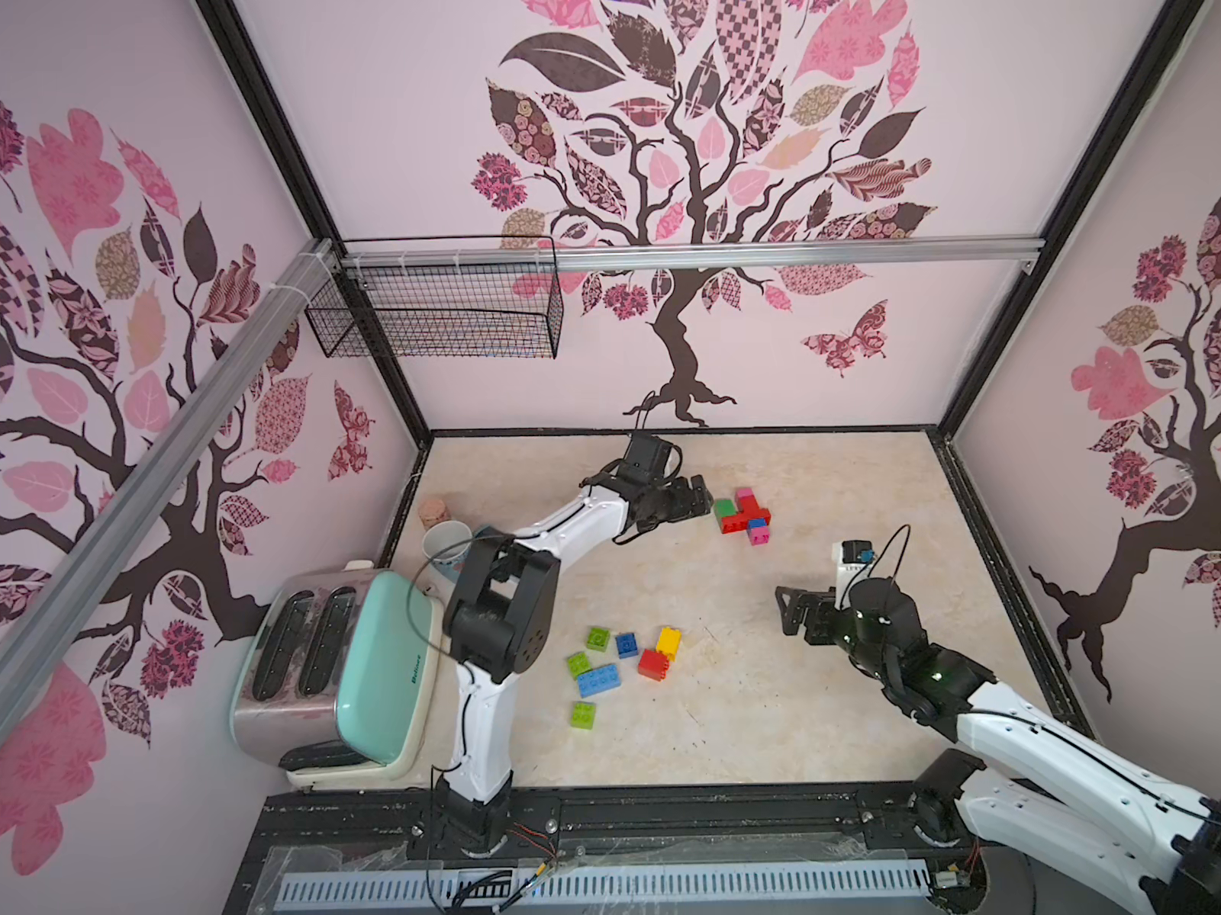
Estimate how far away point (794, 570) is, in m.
1.015
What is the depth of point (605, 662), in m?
0.902
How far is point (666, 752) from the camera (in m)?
0.817
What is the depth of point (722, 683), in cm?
88.0
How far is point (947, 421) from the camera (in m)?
1.239
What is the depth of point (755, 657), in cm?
90.9
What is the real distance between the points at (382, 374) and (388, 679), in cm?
64.6
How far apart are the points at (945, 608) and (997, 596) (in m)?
0.102
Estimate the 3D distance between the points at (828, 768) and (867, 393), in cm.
77.1
